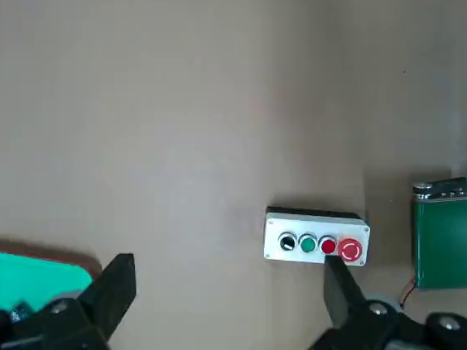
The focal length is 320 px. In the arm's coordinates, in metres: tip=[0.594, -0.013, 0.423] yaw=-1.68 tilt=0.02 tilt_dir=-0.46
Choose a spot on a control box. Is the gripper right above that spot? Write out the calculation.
Control box: pixel (316, 240)
Where the gripper would land: (246, 158)
Gap right in the image: about 0.114 m
Gap up in the image: about -0.126 m
Image right, in the arm's axes = (cos(yaw), sin(yaw)) = (cos(-1.68), sin(-1.68)) = (-0.109, -0.994)
Image up, in the arm's axes = (-sin(yaw), cos(yaw)) = (0.994, -0.109)
Move = gap right * image right + gap up * image up = 0.114 * (-0.109, -0.994) + (-0.126) * (0.994, -0.109) = (-0.138, -0.100) m
New position = tip + move = (0.594, -0.013) + (-0.138, -0.100) = (0.456, -0.113) m
Length of the move = sqrt((-0.138)^2 + (-0.100)^2) = 0.170 m
Lined up (within 0.02 m)? 0.170 >= 0.02, so no
